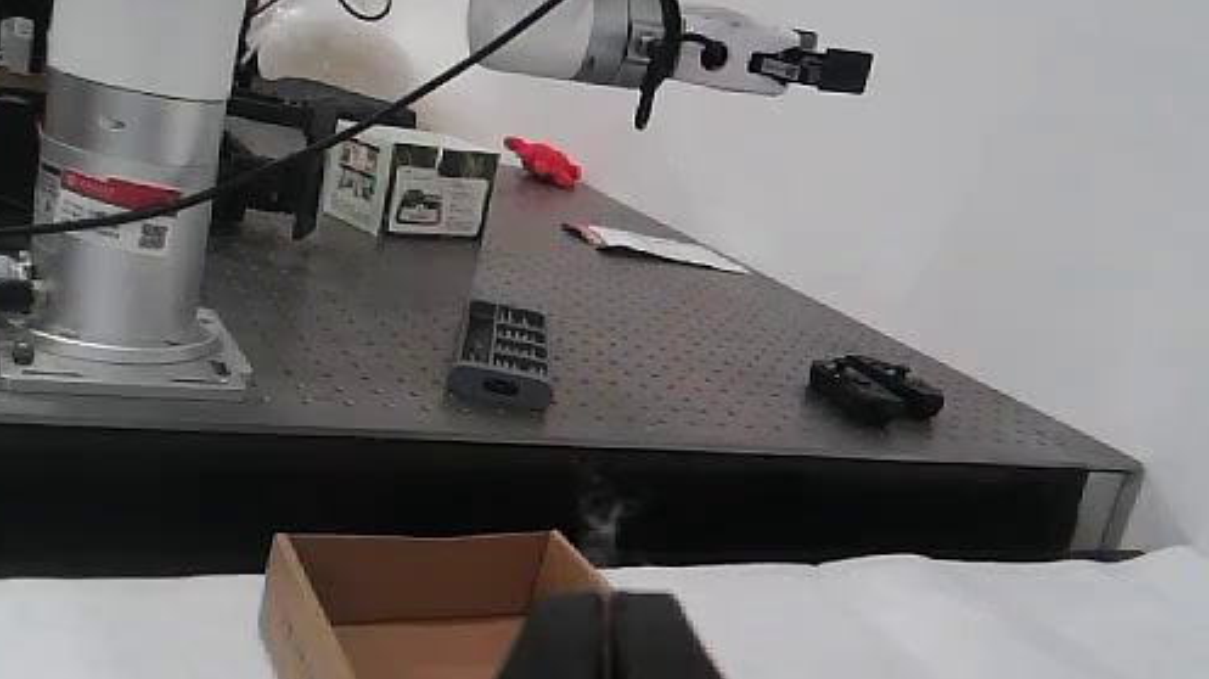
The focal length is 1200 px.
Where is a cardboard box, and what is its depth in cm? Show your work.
Location: (397, 181)
Edges: (400, 234), (417, 131)
Span in the image = √((417 - 400)² + (234 - 131)²) = 104 px
True span ≈ 10.2 cm
Distance from the camera = focal length × true span / span in the image = 1200 × 10.2 / 104 = 117.7 cm
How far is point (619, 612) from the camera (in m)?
0.110
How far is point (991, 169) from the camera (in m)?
1.135
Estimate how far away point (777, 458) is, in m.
0.817
